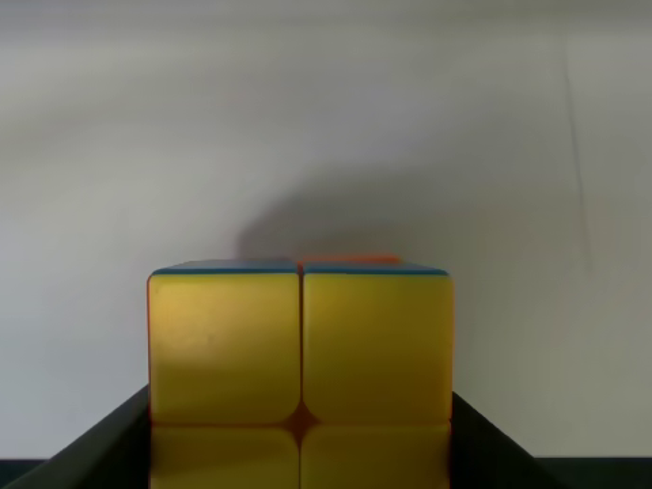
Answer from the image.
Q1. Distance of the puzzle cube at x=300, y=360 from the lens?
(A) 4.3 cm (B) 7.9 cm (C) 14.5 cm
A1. B

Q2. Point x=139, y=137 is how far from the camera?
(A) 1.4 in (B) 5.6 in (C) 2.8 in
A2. B

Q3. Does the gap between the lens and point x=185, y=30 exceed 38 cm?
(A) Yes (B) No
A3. B

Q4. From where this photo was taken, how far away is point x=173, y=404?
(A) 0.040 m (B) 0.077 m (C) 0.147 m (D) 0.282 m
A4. B

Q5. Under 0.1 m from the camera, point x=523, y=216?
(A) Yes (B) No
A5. B

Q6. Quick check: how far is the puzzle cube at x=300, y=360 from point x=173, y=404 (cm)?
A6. 2.4 cm

